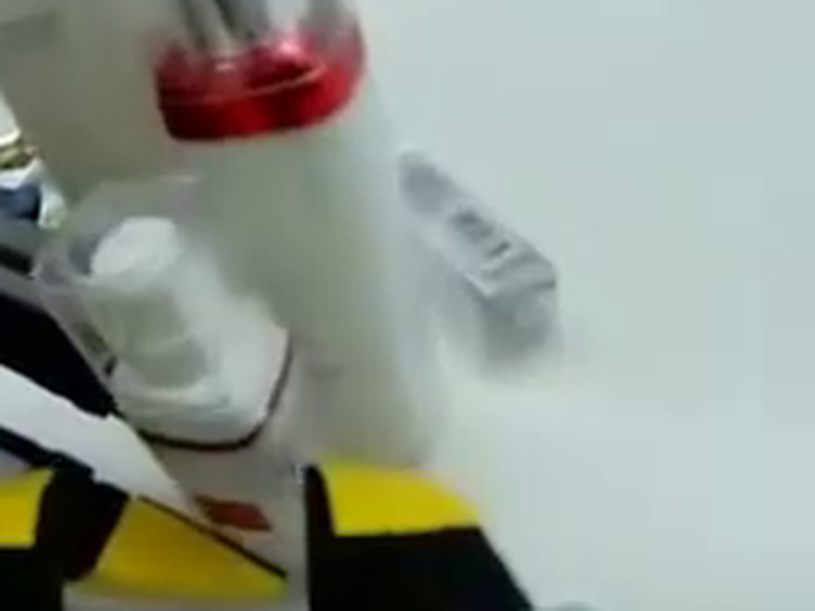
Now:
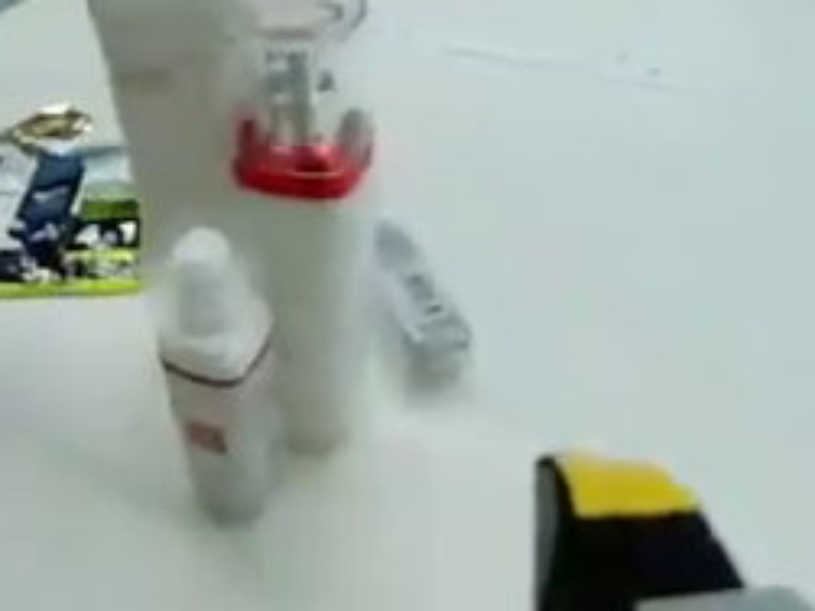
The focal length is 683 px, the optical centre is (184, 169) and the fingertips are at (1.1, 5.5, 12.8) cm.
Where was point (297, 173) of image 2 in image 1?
[253, 92]
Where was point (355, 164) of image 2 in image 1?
[340, 59]
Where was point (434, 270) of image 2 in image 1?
[483, 203]
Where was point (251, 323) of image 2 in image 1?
[250, 339]
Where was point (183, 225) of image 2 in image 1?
[108, 223]
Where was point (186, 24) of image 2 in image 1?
out of view
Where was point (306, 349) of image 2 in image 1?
[353, 346]
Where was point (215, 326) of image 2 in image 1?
[191, 360]
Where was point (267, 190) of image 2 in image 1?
[220, 133]
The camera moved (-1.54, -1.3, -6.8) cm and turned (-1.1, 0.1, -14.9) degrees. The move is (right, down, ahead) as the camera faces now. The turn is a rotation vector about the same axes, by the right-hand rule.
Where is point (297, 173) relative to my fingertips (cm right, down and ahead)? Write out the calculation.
Match in image 1: (253, 92)
Lens distortion: small
With the camera's turn undone = (253, 92) rotated by (1.1, -0.1, 14.9) degrees = (271, 99)
Disparity in y = 99 − 173 = -74 px
Pixels from centre = 99 − 169 = -70 px
Depth = (focal length × move down − pixels from centre × move ahead) / disparity = (683 × (-1.3) − (-70) × (-6.8)) / (-74) = (-887.9 − 476) / (-74) = -1363.9 / (-74) = 18.4 cm
Right of the camera = (x − centre x) × depth / focal length = (297 − 184) × 18.4 / 683 = 3.0 cm
Down from the camera = (y − centre y) × depth / focal length = (173 − 169) × 18.4 / 683 = 0.1 cm
Offset = (right, down, depth) − fingertips = (3.0, 0.1, 18.4) − (1.1, 5.5, 12.8) = (1.9, -5.4, 5.6) cm
If I closed now, would that point be between the fingertips? no
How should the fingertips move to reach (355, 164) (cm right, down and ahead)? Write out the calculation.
Match in image 1: (340, 59)
Lens distortion: small
With the camera's turn undone = (340, 59) rotated by (1.1, -0.1, 14.9) degrees = (364, 90)
Disparity in y = 90 − 164 = -74 px
Pixels from centre = 90 − 169 = -79 px
Depth = (focal length × move down − pixels from centre × move ahead) / disparity = (683 × (-1.3) − (-79) × (-6.8)) / (-74) = (-887.9 − 537.2) / (-74) = -1425.1 / (-74) = 19.3 cm
Right of the camera = (x − centre x) × depth / focal length = (355 − 184) × 19.3 / 683 = 4.8 cm
Down from the camera = (y − centre y) × depth / focal length = (164 − 169) × 19.3 / 683 = -0.1 cm
Offset = (right, down, depth) − fingertips = (4.8, -0.1, 19.3) − (1.1, 5.5, 12.8) = (3.7, -5.6, 6.5) cm
If I closed now, would that point be between the fingertips? no
